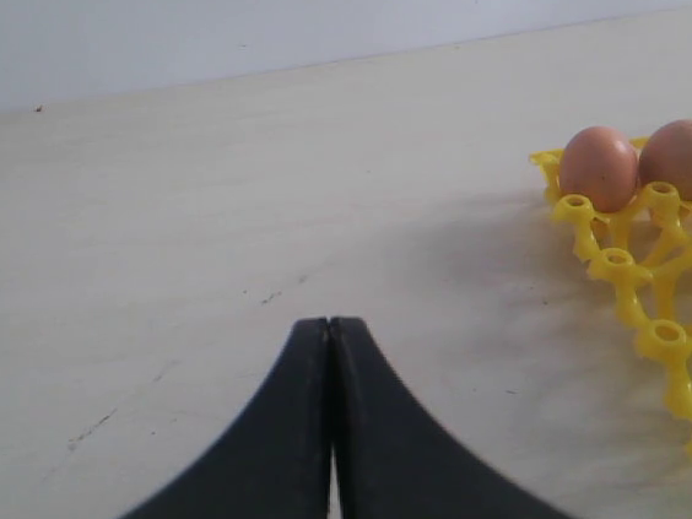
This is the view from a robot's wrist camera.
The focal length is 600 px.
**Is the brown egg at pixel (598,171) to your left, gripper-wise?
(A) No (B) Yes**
(A)

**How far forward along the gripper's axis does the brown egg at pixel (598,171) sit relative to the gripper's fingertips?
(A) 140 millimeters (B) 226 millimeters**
(B)

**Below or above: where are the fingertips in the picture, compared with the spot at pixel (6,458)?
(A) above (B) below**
(A)

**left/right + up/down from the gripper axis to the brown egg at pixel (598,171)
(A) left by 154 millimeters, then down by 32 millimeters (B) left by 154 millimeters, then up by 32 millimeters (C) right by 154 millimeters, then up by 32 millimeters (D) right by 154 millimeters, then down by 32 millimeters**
(D)

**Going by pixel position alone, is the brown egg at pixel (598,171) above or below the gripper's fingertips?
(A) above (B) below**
(A)

